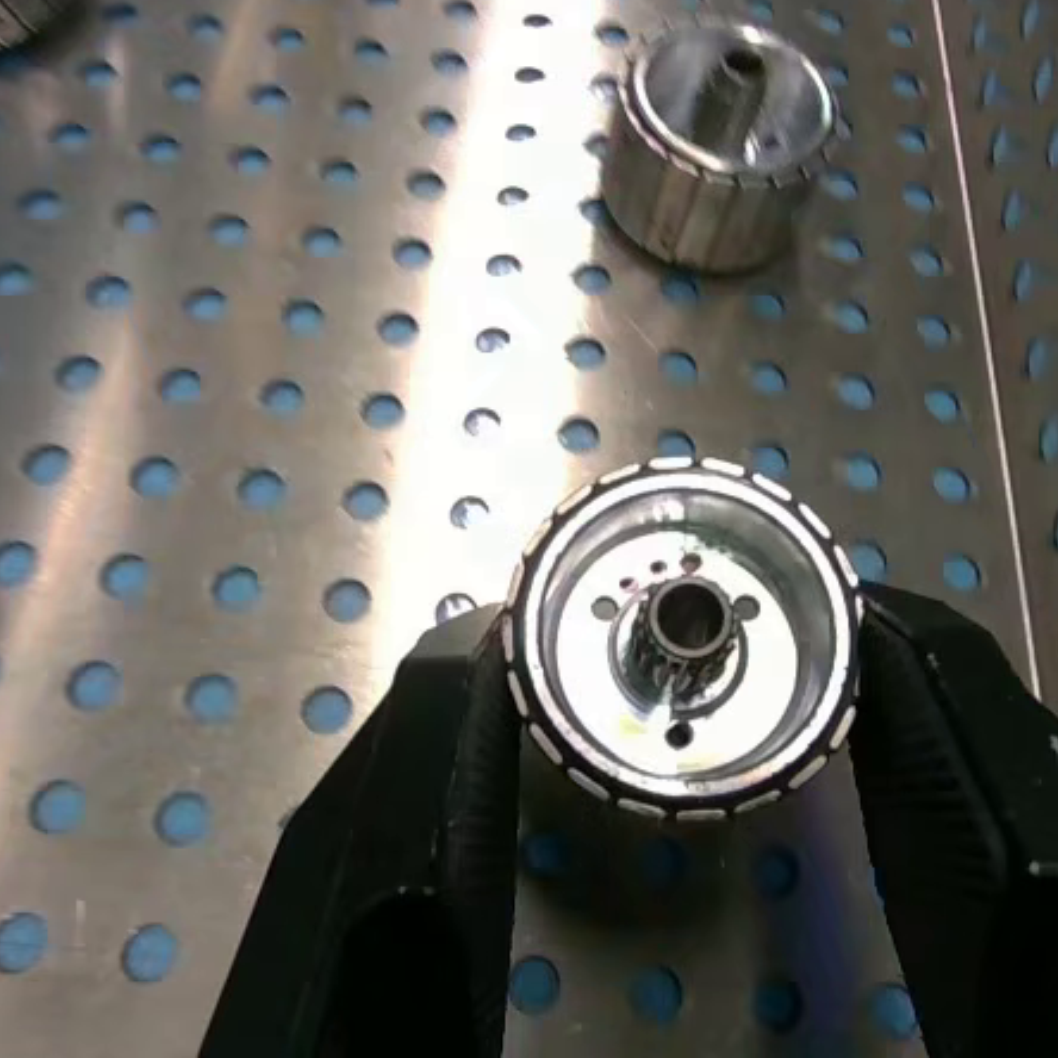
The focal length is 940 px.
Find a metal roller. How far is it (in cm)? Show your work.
Pixel: (720, 134)
Opposite edges: (689, 264), (749, 24)
Size in the image = sqrt((749 - 689)**2 + (264 - 24)**2) = 247 px
Real size ~ 3.8 cm
Distance from the camera = focal length * real size / size in the image = 940 * 3.8 / 247 = 14.5 cm
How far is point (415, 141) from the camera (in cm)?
15.8
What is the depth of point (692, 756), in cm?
9.6
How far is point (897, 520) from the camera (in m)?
0.14
